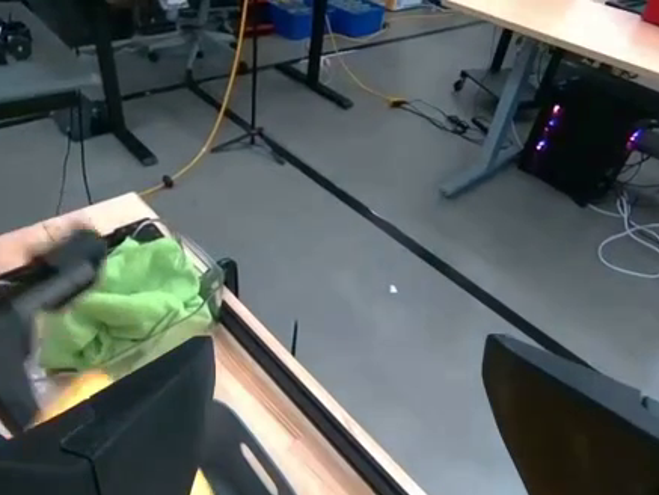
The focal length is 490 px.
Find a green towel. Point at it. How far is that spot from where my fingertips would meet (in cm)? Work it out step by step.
Where the fingertips would meet: pixel (358, 356), depth ≈ 10.9 cm
Green towel: pixel (140, 311), depth ≈ 57.6 cm
Ahead = object depth - fingertip depth = 57.6 - 10.9 = 46.7 cm
Right of the fingertips ≈ -21.0 cm
Down from the fingertips ≈ 2.7 cm
Distance = √(ahead² + right² + down²) = √(46.7² + (-21.0)² + 2.7²) = 51.3 cm
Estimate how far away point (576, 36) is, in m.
1.983
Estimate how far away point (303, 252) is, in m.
2.194
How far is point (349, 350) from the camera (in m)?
1.819
